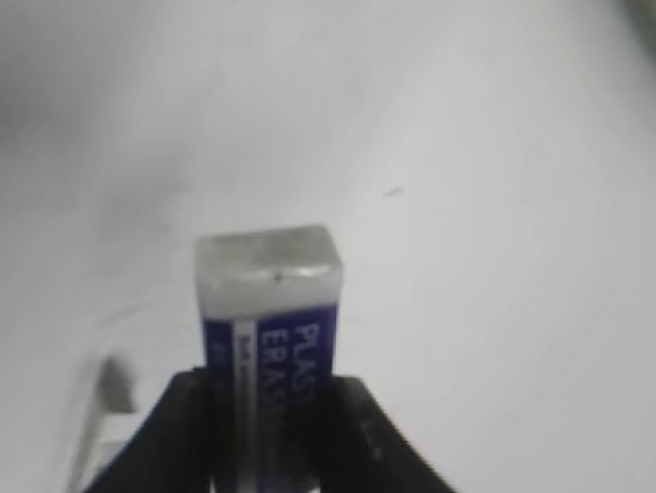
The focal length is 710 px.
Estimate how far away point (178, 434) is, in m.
0.096
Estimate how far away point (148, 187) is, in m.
0.209
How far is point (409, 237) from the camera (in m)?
0.262
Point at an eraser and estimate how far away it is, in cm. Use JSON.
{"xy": [268, 284], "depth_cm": 9.9}
